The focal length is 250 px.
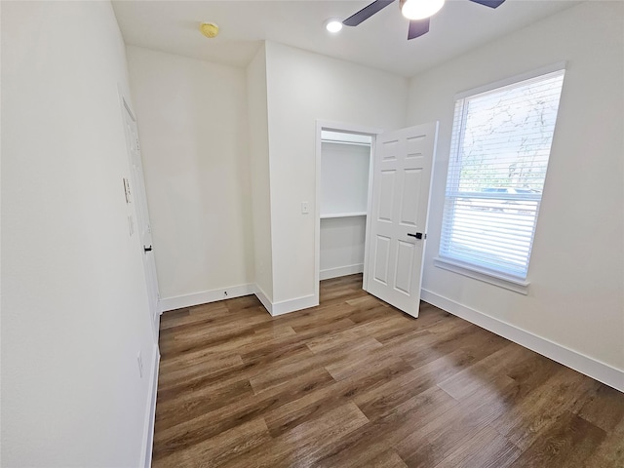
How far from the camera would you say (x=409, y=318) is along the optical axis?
108 inches

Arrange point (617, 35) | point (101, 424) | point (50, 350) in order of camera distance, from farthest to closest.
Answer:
point (617, 35) → point (101, 424) → point (50, 350)

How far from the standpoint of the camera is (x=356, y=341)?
2348 millimetres

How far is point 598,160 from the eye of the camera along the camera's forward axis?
182 cm

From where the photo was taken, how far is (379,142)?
118 inches

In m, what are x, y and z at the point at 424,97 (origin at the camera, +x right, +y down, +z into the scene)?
(1.35, -1.63, 2.99)

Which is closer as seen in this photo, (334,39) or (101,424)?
(101,424)

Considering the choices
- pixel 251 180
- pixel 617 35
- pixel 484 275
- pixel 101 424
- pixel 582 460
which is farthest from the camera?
pixel 251 180

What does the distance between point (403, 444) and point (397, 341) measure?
0.97m

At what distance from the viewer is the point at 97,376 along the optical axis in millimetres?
833

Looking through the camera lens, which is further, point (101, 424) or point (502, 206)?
point (502, 206)

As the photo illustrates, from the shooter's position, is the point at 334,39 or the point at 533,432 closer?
the point at 533,432

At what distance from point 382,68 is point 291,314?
9.83 feet

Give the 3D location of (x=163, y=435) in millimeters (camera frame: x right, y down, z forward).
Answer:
(-877, 1187, 1474)

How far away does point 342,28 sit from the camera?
2.11 meters

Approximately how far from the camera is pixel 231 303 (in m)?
3.04

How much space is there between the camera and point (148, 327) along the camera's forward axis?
183 cm

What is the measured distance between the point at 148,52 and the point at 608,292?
4359 mm

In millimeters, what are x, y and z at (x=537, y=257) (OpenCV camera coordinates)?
(1947, 206, 2156)

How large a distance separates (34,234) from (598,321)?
3160mm

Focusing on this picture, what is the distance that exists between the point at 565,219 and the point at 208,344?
3.19 m

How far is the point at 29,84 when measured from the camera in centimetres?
63

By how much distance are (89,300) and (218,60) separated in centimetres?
272
